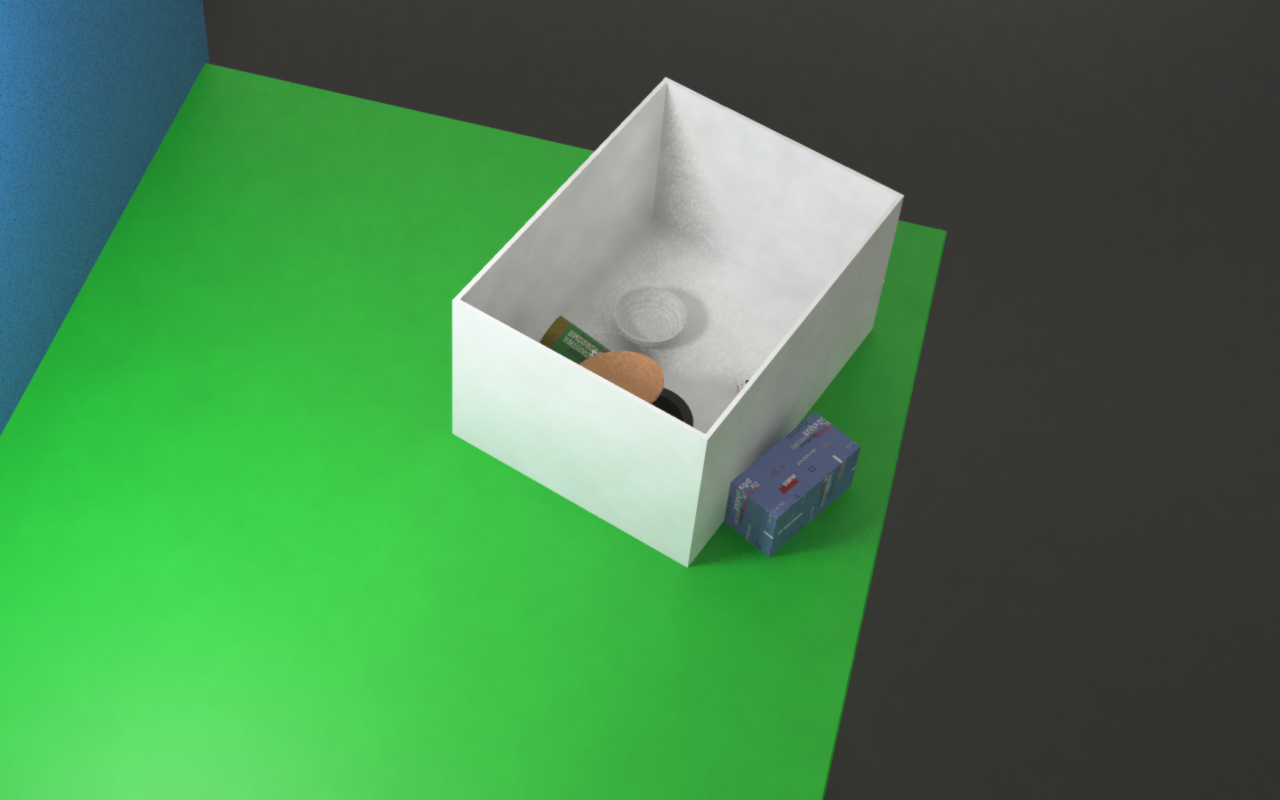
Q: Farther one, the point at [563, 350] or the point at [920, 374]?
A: point at [920, 374]
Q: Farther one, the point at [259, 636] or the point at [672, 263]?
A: point at [672, 263]
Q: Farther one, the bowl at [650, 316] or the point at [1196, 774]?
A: point at [1196, 774]
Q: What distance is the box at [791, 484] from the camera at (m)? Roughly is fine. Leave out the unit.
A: 2.3
